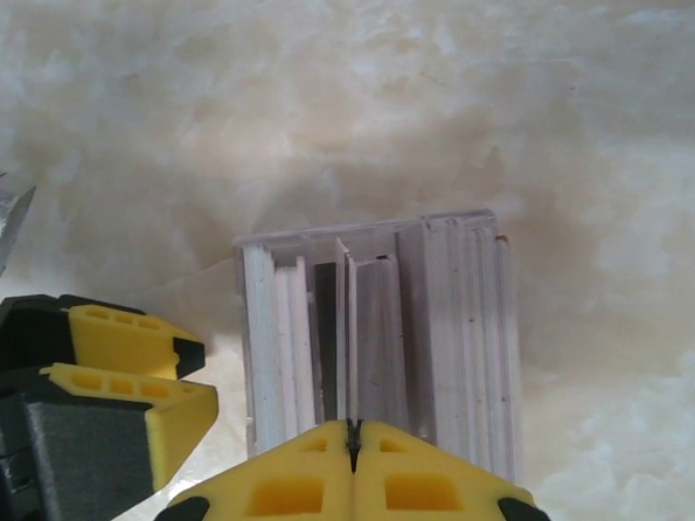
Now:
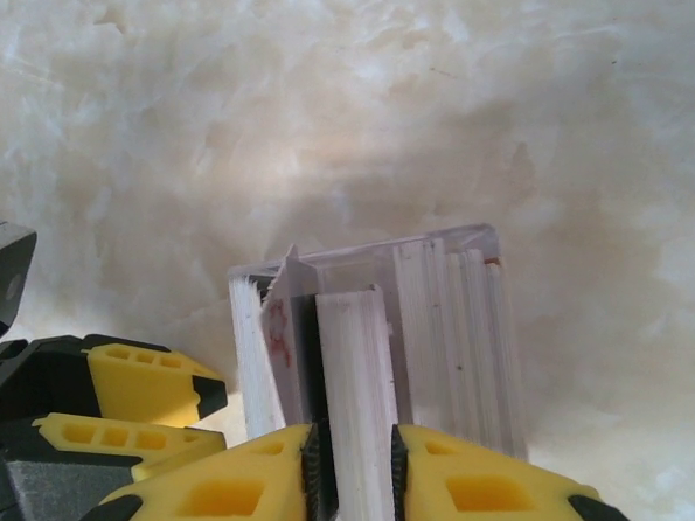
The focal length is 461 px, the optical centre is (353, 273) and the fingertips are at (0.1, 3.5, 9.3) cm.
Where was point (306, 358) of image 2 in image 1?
[318, 320]
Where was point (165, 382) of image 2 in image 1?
[147, 342]
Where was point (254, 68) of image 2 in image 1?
[249, 49]
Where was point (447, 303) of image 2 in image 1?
[465, 270]
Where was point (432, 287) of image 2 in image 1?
[453, 257]
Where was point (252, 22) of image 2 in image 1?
[250, 5]
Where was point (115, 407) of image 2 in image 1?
[95, 361]
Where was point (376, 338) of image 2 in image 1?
[391, 300]
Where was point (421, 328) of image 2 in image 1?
[442, 291]
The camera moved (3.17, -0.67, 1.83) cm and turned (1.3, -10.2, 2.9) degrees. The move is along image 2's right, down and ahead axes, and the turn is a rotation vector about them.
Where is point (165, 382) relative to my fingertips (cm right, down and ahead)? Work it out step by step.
Same point in image 1: (147, 342)
Lens distortion: small
With the camera's turn undone = (147, 342) rotated by (-1.3, 10.2, -2.9) degrees = (242, 356)
Parallax in x = 242 − 165 = 77 px
Pixels from centre = 242 − 353 = -111 px
Depth = (focal length × move right − pixels from centre × move ahead) / parallax = (461 × 3.17 − (-111) × 1.83) / 77 = (1461.37 − (-203.13)) / 77 = 1664.5 / 77 = 21.6 cm
Right of the camera = (x − centre x) × depth / focal length = (165 − 353) × 21.6 / 461 = -8.8 cm
Down from the camera = (y − centre y) × depth / focal length = (382 − 273) × 21.6 / 461 = 5.1 cm
Offset = (right, down, depth) − fingertips = (-8.8, 5.1, 21.6) − (0.1, 3.5, 9.3) = (-8.9, 1.6, 12.3) cm
Would the fingertips close on that exact spot? no
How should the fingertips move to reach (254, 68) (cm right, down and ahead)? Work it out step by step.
Same point in image 1: (249, 49)
Lens distortion: small
With the camera's turn undone = (249, 49) rotated by (-1.3, 10.2, -2.9) degrees = (323, 71)
Parallax in x = 323 − 254 = 69 px
Pixels from centre = 323 − 353 = -30 px
Depth = (focal length × move right − pixels from centre × move ahead) / parallax = (461 × 3.17 − (-30) × 1.83) / 69 = (1461.37 − (-54.9)) / 69 = 1516.27 / 69 = 22.0 cm
Right of the camera = (x − centre x) × depth / focal length = (254 − 353) × 22.0 / 461 = -4.7 cm
Down from the camera = (y − centre y) × depth / focal length = (68 − 273) × 22.0 / 461 = -9.8 cm
Offset = (right, down, depth) − fingertips = (-4.7, -9.8, 22.0) − (0.1, 3.5, 9.3) = (-4.8, -13.3, 12.7) cm
Would the fingertips close on that exact spot? no
